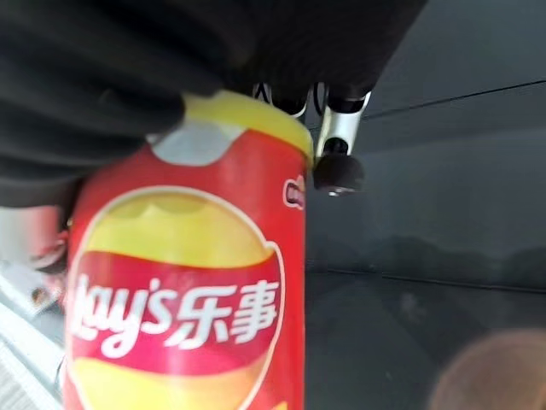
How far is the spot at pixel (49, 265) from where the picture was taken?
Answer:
83 millimeters
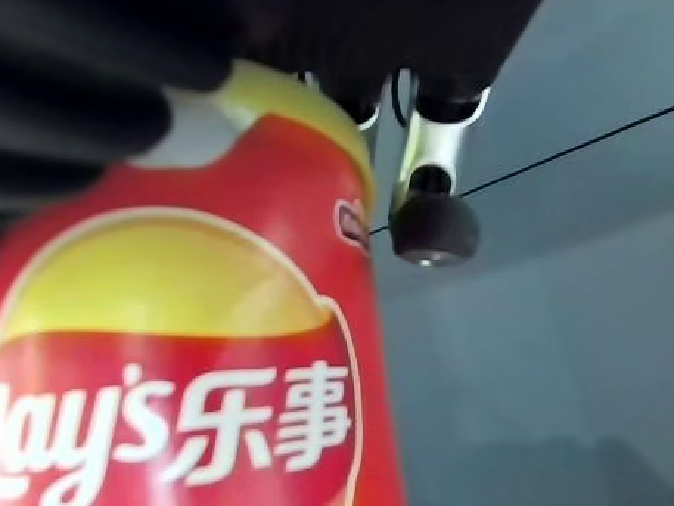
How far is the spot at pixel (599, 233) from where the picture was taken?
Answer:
232 millimeters
